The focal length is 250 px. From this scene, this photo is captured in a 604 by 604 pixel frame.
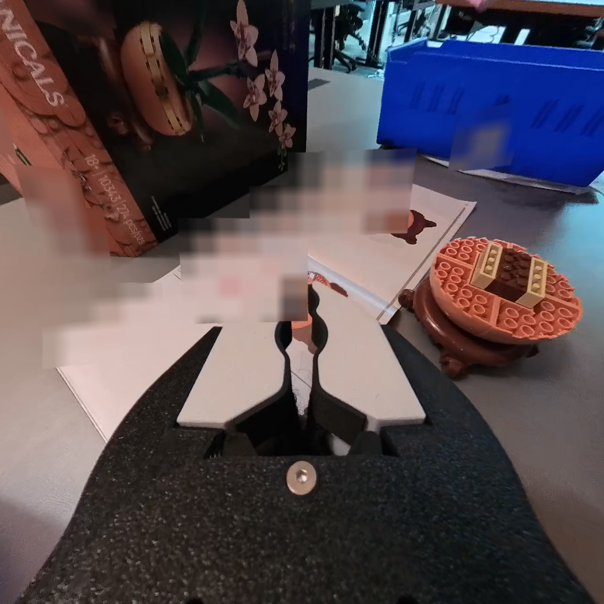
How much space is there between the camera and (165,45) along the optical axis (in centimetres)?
17.6

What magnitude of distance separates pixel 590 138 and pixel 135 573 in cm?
46.0

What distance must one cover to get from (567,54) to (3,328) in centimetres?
71.1

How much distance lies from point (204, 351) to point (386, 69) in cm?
39.9

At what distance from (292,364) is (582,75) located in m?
0.383

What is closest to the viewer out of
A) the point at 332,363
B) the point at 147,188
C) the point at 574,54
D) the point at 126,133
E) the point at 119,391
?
the point at 332,363

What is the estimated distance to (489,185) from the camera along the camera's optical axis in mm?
329

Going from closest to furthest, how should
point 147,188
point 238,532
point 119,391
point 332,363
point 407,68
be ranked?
point 238,532 < point 332,363 < point 119,391 < point 147,188 < point 407,68

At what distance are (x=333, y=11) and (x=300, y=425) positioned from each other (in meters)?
3.613

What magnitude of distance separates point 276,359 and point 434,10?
6065 millimetres

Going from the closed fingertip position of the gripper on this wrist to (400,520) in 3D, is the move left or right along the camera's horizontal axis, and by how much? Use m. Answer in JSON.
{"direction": "right", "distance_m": 0.017}

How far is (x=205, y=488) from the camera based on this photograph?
4.9 cm

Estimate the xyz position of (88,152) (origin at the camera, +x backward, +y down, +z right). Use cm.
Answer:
(-17.4, -10.3, -14.6)

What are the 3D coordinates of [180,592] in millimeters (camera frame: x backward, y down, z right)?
(-37, 43, -18)

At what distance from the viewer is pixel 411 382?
0.240ft

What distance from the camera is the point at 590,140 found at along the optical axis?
272mm

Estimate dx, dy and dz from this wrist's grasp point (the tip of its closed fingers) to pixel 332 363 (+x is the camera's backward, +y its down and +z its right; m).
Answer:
(0.065, 0.028, 0.009)

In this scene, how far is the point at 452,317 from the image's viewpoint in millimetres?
152

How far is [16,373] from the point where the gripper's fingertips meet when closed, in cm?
19.9

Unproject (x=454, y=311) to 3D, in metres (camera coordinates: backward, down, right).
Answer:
(-0.146, 0.005, 0.088)

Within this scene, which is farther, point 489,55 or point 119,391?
point 489,55

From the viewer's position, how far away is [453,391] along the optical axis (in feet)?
0.231

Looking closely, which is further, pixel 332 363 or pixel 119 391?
pixel 119 391

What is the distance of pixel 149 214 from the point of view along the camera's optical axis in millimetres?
226

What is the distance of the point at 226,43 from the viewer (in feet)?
0.672

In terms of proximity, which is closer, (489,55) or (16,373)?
(16,373)

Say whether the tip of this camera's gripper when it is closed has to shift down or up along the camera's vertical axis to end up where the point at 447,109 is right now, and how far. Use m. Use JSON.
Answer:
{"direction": "up", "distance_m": 0.226}
